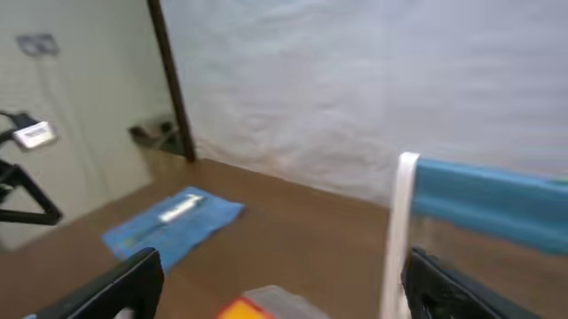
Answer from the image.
- From the tips of the fingers, how far is it to the blue cloth at [508, 205]?
- 30.5 cm
